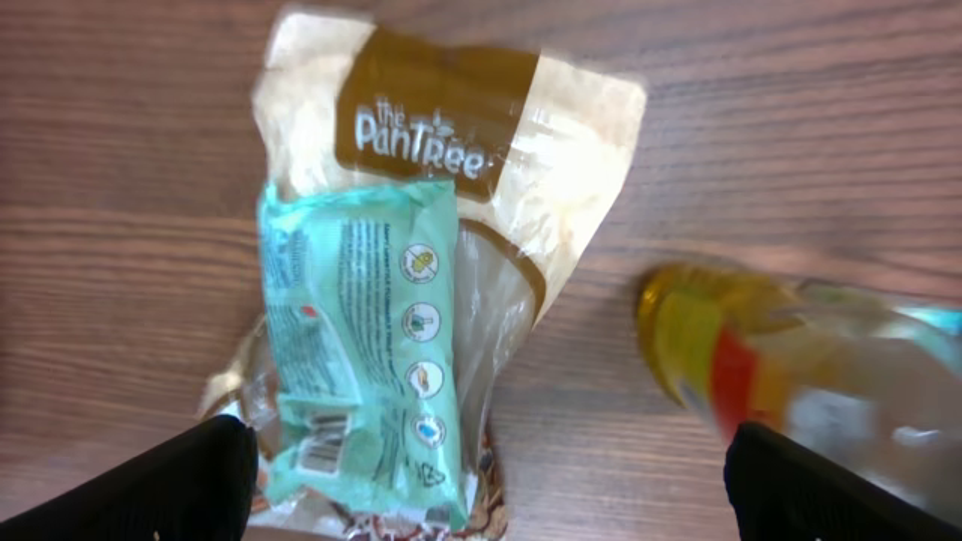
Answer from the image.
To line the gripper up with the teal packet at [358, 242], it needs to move 4.0 cm to the left.
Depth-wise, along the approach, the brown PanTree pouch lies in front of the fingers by 11.9 cm.
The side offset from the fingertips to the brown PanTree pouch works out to 3.5 cm to the left.
